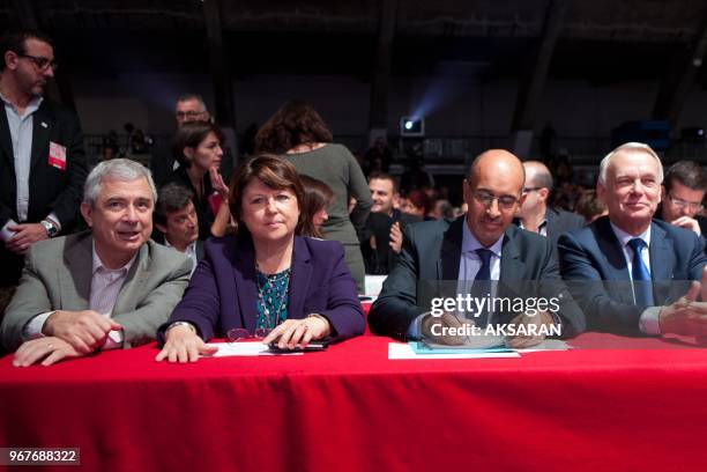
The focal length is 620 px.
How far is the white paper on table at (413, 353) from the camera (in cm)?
145.9
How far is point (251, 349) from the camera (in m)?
1.58
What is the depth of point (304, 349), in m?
1.56
